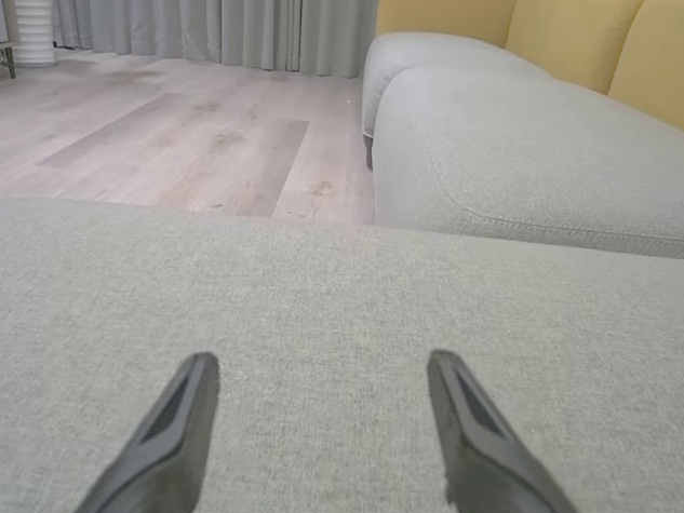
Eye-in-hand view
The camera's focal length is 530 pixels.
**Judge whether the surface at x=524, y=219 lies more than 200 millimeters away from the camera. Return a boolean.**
true

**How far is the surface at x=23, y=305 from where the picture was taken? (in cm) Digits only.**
25.7

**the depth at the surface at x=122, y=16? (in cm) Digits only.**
343.8

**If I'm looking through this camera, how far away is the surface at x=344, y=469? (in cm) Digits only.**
17.9

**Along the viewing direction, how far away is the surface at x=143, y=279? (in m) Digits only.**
0.290

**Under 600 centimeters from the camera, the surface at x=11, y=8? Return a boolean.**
true

